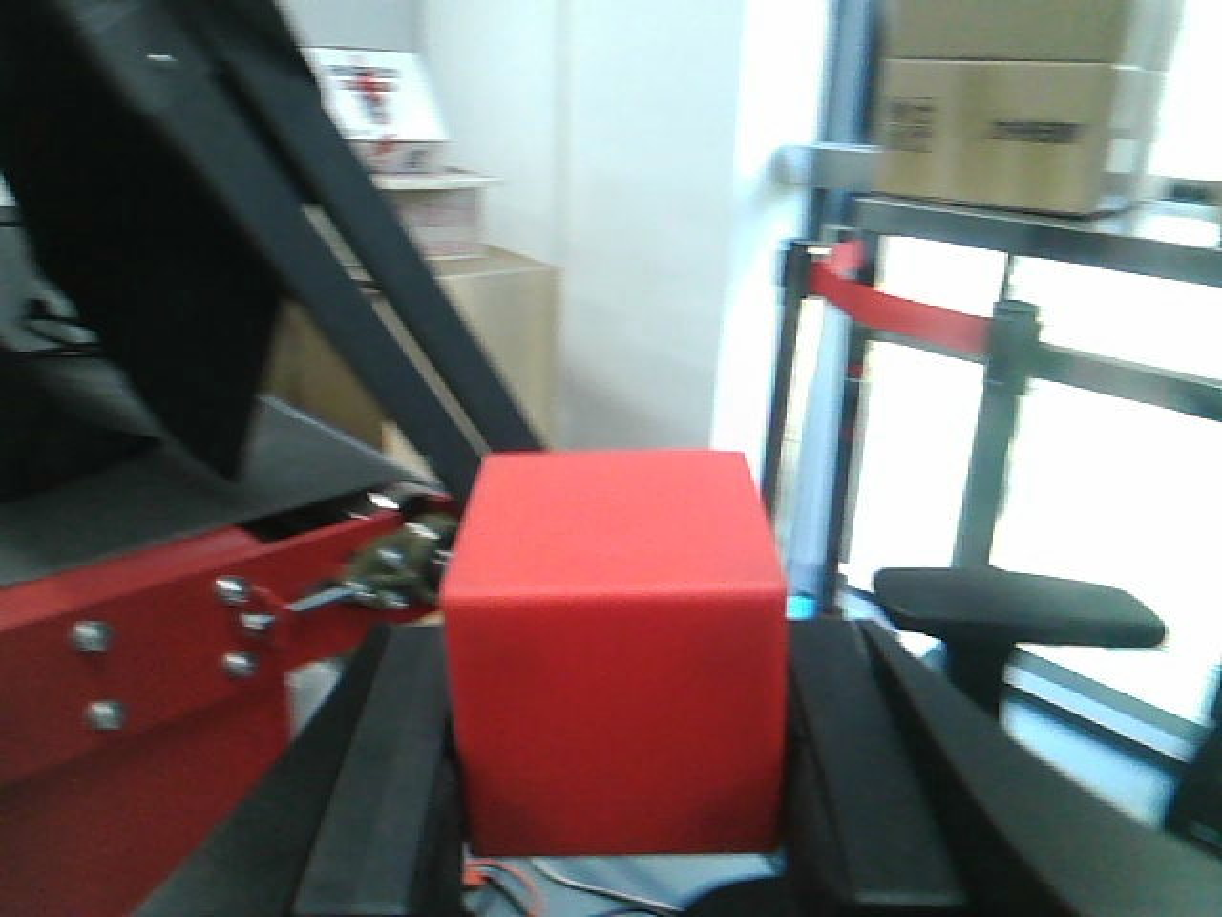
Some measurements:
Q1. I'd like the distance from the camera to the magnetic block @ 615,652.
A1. about 9 centimeters

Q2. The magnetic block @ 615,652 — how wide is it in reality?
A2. about 3 centimeters

